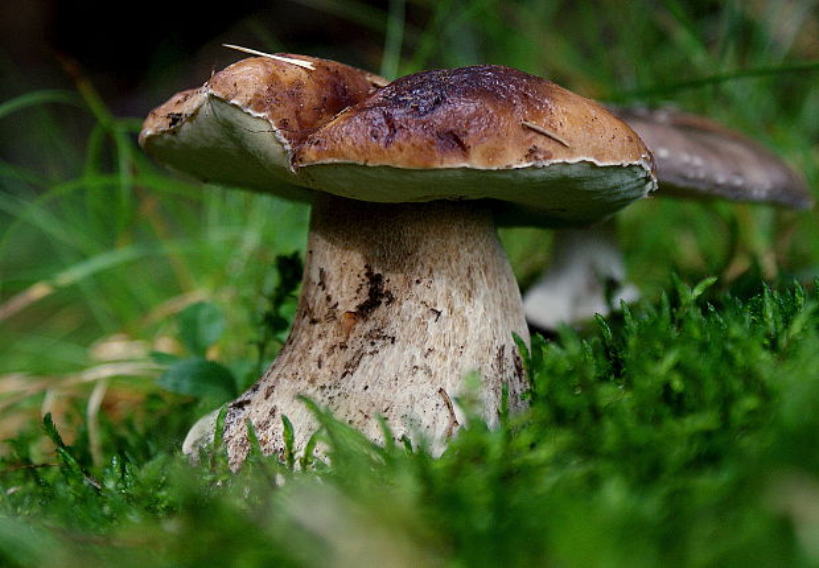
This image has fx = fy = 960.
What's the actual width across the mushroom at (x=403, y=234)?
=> 141 millimetres.
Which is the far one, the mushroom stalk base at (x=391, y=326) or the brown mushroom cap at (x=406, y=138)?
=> The mushroom stalk base.
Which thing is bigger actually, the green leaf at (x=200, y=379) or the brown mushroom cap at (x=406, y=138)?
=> The brown mushroom cap.
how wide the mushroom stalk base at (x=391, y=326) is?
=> 96 millimetres.
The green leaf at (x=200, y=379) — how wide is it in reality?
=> 12 millimetres.
